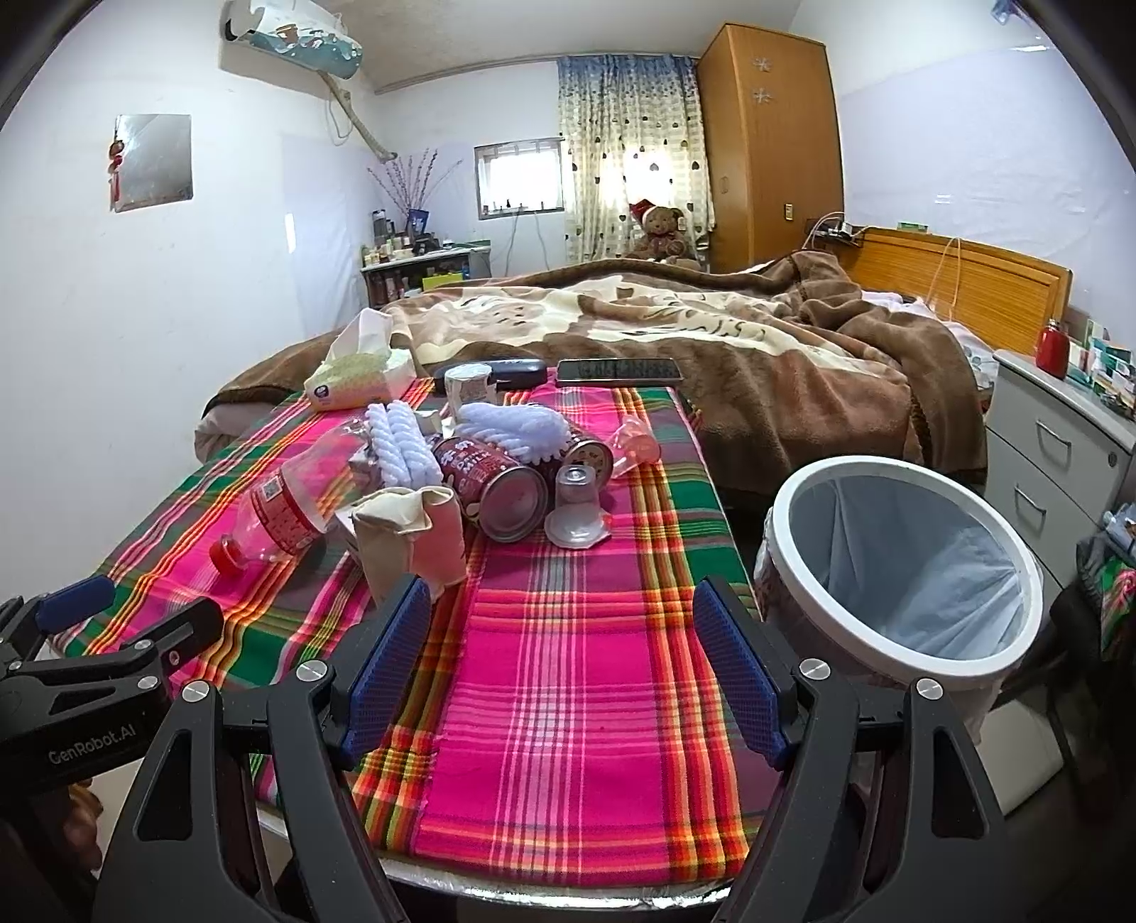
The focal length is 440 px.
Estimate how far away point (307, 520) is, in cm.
25.7
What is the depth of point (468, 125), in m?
2.146
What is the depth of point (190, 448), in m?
1.166
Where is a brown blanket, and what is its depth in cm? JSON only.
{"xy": [799, 373], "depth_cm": 68.7}
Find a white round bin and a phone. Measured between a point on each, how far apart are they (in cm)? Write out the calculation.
White round bin: at (885, 571), depth ≈ 32.1 cm
Phone: at (601, 373), depth ≈ 53.5 cm
Gap in the image plane ≈ 33.5 cm
Depth gap = 53.5 - 32.1 = 21.4 cm
Straight-line distance = √(gap in the image plane² + depth gap²) = √(33.5² + 21.4²) = 39.8 cm
